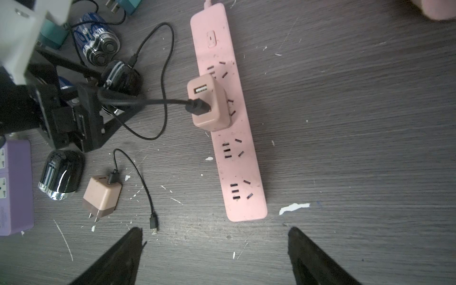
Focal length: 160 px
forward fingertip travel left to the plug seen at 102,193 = 11 centimeters.
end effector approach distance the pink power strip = 7 centimeters.
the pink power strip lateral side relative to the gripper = Right.
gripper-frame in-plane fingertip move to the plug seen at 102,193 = 17 centimeters left, 7 centimeters down.
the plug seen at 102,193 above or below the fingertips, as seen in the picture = Above.
